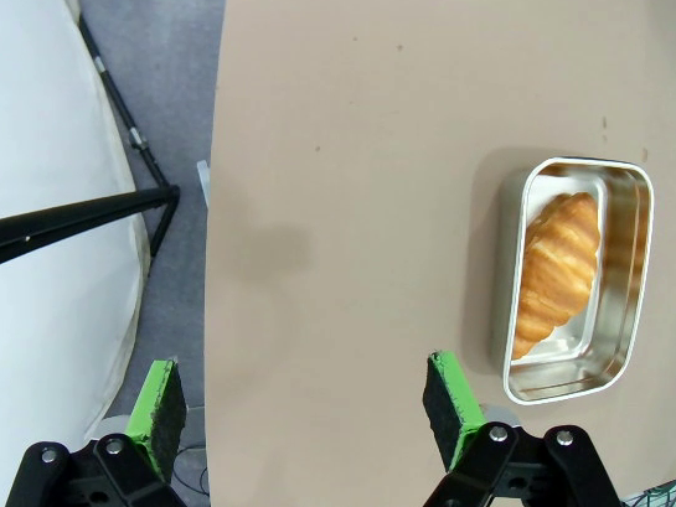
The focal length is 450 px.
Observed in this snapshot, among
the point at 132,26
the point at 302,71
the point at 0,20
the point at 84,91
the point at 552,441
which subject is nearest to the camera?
the point at 552,441

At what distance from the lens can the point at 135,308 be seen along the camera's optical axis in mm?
1156

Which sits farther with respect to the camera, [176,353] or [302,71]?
[176,353]

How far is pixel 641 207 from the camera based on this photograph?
0.987 ft

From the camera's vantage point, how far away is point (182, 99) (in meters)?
1.129

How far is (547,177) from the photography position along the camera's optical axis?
1.098ft

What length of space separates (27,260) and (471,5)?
2.374 feet

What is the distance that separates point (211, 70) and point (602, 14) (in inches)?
40.85

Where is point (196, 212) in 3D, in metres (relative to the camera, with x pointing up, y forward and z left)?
(0.113, 1.203, 0.391)

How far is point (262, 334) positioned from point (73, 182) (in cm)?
74.9

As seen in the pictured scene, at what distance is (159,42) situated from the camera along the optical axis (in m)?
1.088

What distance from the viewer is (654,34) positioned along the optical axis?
31.8 centimetres

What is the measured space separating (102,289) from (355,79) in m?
0.836

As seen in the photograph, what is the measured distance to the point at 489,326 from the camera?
35.9 centimetres

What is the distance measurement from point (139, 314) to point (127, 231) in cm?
33.3

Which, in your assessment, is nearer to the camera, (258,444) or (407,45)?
(407,45)

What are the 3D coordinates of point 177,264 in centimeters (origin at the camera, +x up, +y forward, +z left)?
(-3.2, 122.1, 45.2)

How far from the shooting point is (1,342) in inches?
21.88

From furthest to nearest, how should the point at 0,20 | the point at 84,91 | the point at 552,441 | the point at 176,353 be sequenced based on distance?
the point at 176,353, the point at 84,91, the point at 0,20, the point at 552,441

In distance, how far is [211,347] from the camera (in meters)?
0.341

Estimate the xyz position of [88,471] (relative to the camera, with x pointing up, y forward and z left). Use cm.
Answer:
(-5.1, 8.5, 5.8)

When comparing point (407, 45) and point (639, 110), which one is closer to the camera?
point (407, 45)

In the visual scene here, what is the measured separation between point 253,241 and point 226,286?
1.62 inches
